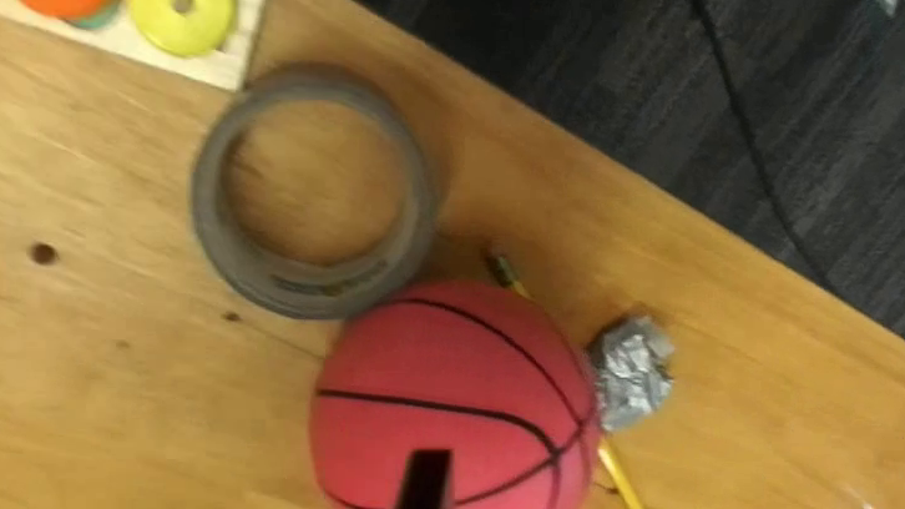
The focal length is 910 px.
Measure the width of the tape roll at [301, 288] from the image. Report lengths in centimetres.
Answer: roughly 9.0cm
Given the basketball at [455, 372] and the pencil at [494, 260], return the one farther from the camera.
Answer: the pencil
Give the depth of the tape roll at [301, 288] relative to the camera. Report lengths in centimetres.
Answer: roughly 37.1cm
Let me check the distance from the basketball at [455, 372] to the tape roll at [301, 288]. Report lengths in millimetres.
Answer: roughly 83mm
